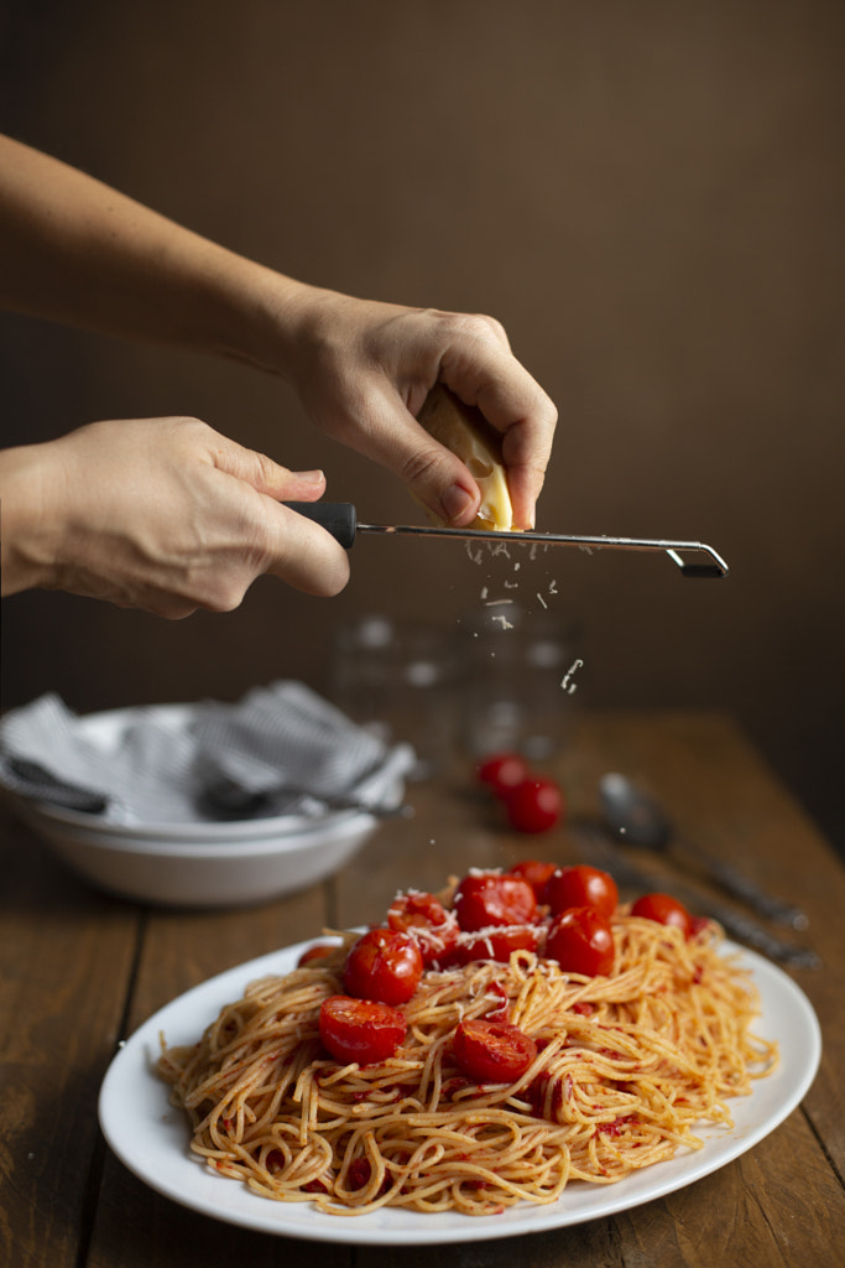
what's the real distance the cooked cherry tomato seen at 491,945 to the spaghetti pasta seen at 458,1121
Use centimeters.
My estimate is 9.2 centimeters.

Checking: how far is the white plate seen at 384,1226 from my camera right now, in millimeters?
Its depth is about 719 millimeters.

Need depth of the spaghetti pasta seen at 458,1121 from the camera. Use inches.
Somewhere near 30.4 inches.

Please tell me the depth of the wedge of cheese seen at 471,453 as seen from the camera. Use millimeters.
877 millimeters from the camera.

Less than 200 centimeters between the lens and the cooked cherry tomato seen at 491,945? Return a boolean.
true

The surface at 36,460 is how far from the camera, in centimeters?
Maybe 71.8 centimeters.

